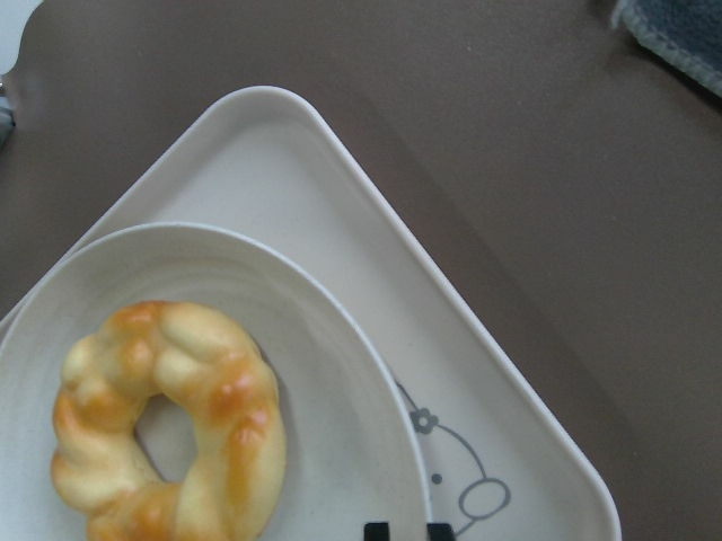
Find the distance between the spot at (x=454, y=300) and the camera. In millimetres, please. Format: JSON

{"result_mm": 184}

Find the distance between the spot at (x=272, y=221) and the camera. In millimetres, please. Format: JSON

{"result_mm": 211}

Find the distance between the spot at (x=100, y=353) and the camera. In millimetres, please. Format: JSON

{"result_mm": 196}

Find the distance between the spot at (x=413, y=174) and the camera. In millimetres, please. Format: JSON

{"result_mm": 193}

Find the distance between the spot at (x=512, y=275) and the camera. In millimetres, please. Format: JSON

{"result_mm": 181}

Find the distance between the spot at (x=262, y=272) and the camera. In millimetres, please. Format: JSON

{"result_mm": 195}

